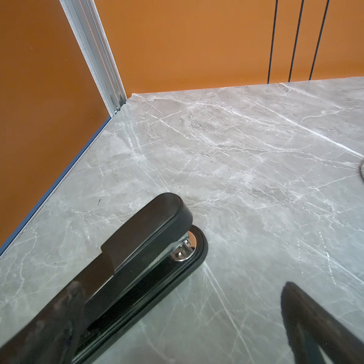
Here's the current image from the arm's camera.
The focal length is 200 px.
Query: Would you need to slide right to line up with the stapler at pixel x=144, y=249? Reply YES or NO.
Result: NO
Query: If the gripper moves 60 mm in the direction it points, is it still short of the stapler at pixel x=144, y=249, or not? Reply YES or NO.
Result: NO
